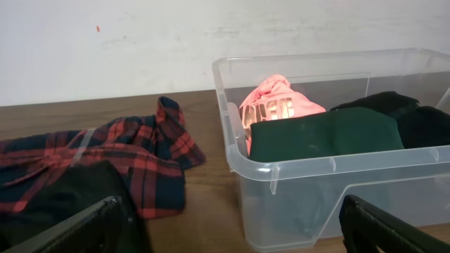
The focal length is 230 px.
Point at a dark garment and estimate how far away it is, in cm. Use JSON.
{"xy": [347, 131], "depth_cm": 27.6}
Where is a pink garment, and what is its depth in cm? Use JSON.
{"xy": [272, 102], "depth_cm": 36.9}
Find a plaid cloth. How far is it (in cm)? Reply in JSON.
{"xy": [145, 144], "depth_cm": 33.5}
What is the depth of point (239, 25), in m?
0.556
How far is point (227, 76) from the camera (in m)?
0.382
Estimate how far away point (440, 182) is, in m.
0.208
